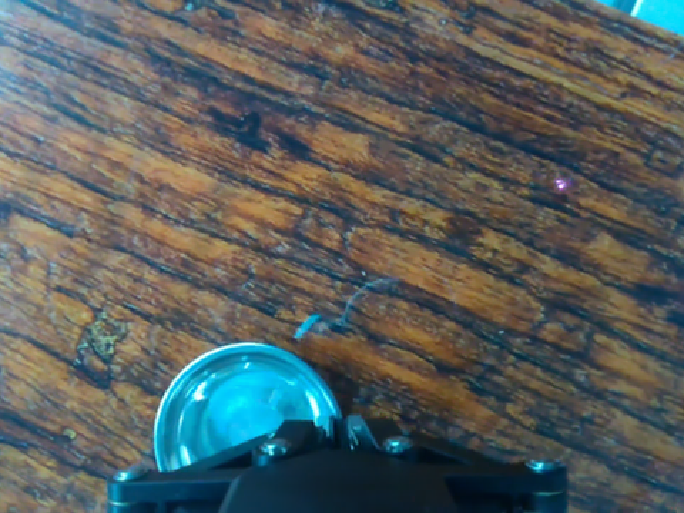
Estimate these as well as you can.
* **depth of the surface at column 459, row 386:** 26.8 centimeters
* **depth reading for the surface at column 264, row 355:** 24.1 centimeters
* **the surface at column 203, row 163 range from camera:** 27.6 centimeters
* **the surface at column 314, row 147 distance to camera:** 27.1 centimeters
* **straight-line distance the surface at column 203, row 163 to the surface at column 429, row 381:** 13.3 centimeters
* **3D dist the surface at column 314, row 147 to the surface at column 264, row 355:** 9.0 centimeters
